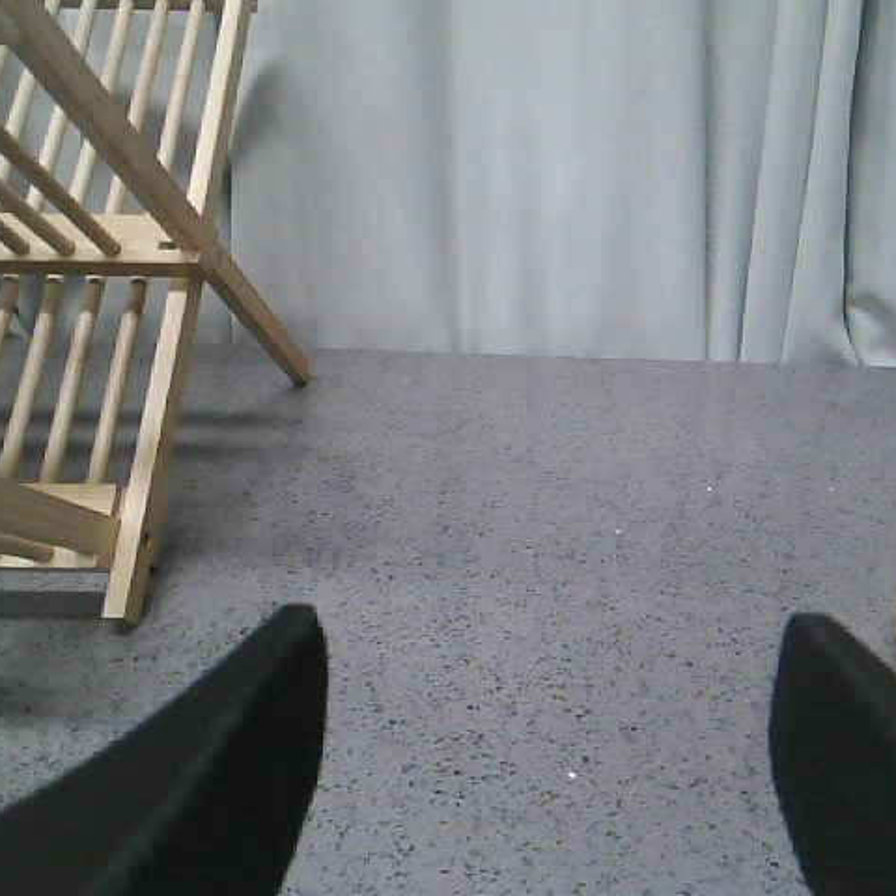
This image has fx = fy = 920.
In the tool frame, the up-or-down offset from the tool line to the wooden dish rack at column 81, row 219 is 0.4 cm up.
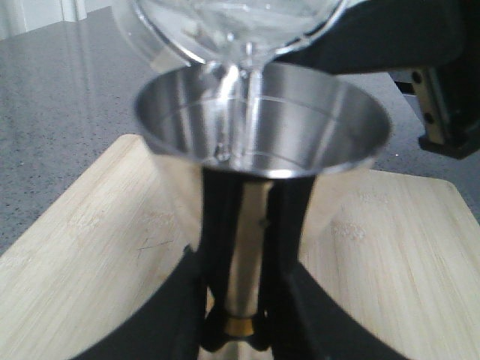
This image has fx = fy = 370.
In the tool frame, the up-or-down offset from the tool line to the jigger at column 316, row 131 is 5.0 cm up.
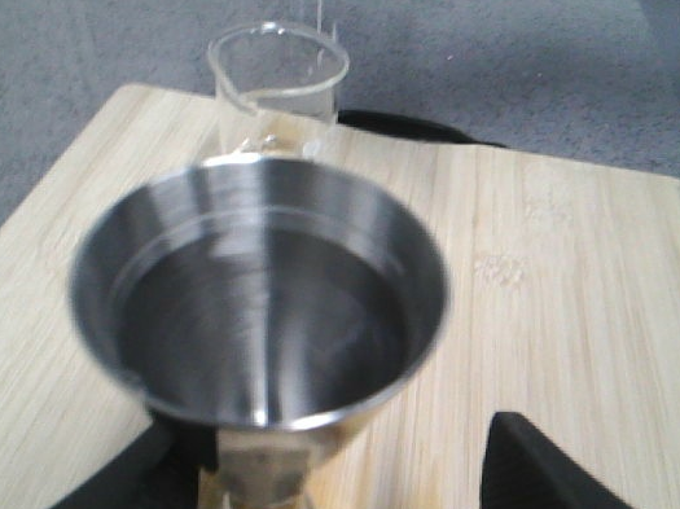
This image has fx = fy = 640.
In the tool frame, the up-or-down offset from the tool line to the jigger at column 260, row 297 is 3.1 cm up.
